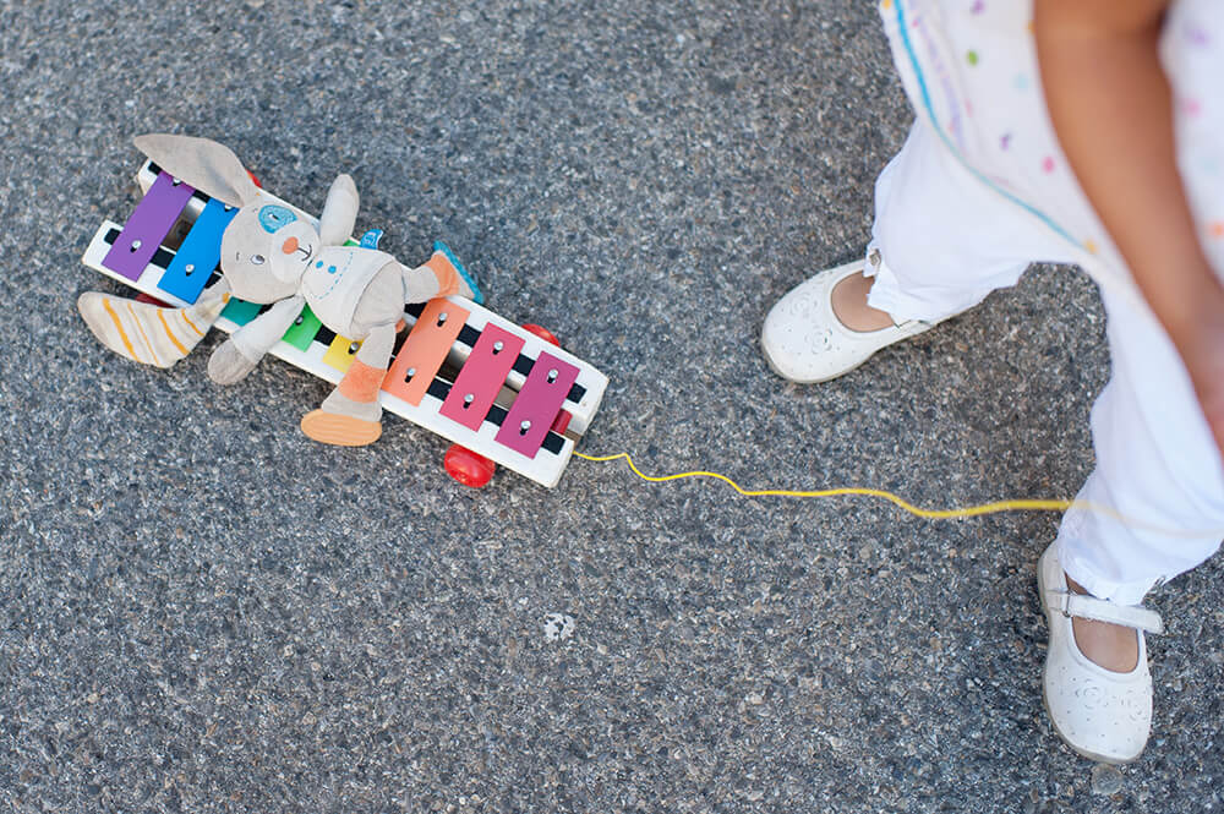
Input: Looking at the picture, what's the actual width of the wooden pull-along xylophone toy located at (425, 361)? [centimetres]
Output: Maybe 13.8 cm.
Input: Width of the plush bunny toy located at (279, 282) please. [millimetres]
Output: roughly 147 mm
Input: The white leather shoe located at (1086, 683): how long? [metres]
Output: Looks like 0.146 m.
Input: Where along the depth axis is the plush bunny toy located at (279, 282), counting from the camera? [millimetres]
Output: Close to 760 mm.
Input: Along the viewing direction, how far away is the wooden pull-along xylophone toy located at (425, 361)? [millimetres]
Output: Roughly 778 mm.
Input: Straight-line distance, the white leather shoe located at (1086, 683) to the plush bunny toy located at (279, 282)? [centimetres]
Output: I get 57.3 cm.
